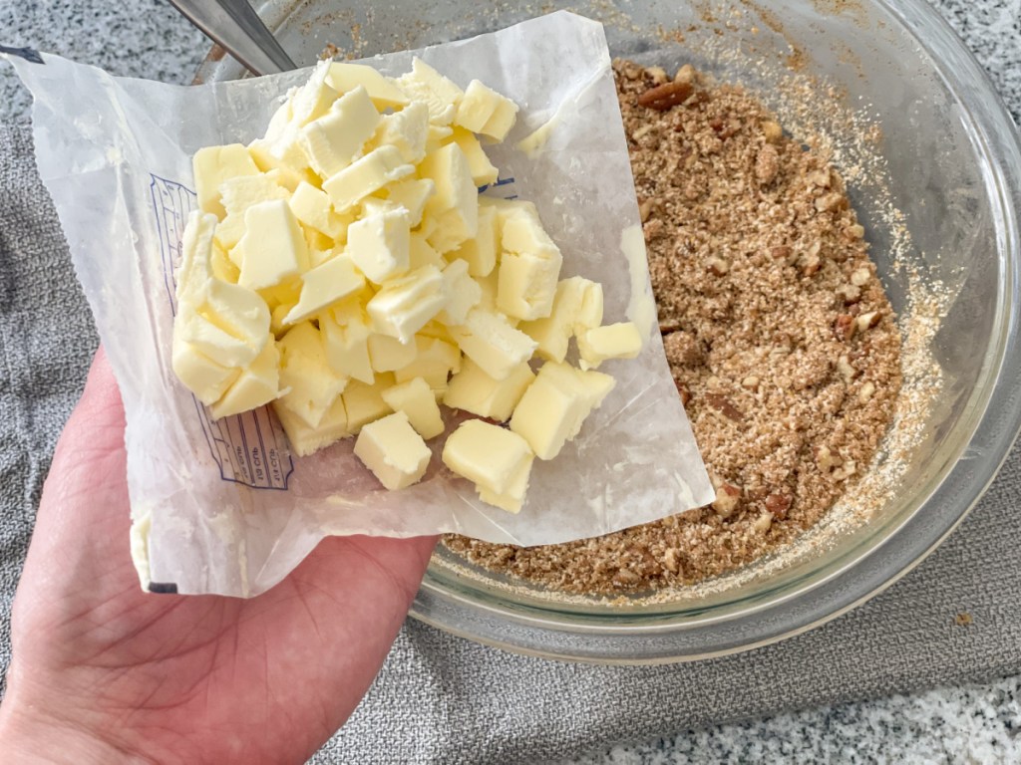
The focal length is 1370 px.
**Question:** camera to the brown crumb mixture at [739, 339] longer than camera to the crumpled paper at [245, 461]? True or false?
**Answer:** true

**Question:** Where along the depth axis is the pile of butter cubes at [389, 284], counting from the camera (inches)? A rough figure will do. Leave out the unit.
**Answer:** 13

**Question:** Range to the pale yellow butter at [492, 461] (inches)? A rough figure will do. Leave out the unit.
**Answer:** 14

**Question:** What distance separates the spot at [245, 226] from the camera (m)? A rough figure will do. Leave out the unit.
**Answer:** 0.34

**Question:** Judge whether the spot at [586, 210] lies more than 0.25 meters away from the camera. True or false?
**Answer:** true

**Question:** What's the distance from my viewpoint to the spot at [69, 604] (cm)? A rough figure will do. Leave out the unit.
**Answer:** 34

